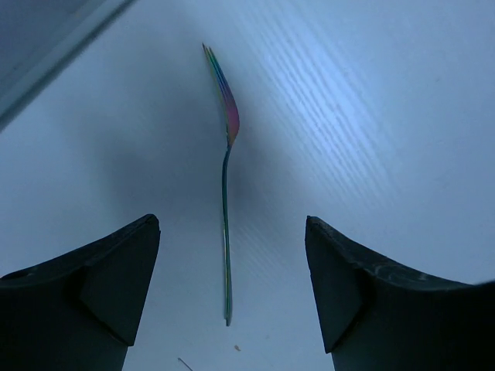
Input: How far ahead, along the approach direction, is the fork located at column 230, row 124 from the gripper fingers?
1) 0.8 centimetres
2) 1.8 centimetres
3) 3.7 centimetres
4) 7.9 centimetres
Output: 4) 7.9 centimetres
